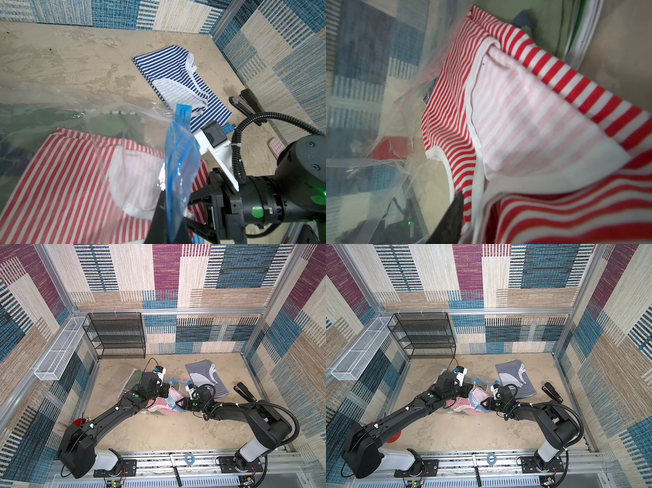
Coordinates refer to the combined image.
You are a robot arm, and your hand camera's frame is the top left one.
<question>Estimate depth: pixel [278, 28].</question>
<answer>18.4 in.</answer>
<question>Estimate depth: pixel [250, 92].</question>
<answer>17.6 in.</answer>
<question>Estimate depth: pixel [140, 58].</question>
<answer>15.7 in.</answer>
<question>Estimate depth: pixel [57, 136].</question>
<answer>9.6 in.</answer>
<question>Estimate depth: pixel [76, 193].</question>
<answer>8.3 in.</answer>
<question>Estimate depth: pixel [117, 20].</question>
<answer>16.8 in.</answer>
